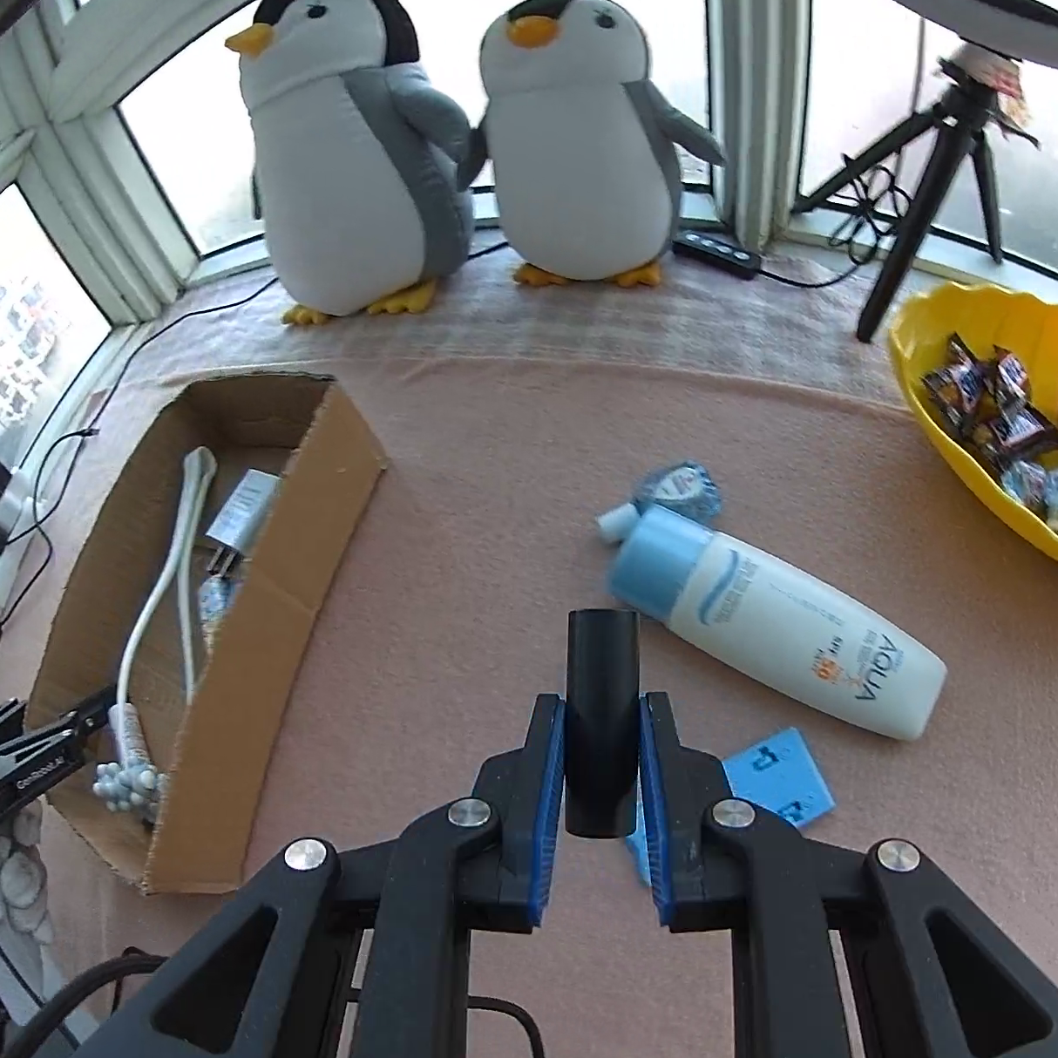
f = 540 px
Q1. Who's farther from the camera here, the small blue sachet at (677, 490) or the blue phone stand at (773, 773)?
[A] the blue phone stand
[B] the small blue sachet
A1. B

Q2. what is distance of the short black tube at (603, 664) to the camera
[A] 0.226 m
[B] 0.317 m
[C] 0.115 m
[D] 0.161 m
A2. C

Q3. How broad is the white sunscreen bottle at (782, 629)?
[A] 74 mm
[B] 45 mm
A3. B

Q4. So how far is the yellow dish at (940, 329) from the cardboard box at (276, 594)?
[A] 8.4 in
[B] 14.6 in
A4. B

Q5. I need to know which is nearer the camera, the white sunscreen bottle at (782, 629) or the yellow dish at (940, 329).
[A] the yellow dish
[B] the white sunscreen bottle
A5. B

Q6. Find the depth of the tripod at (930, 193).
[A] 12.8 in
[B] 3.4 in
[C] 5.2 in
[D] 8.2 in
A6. D

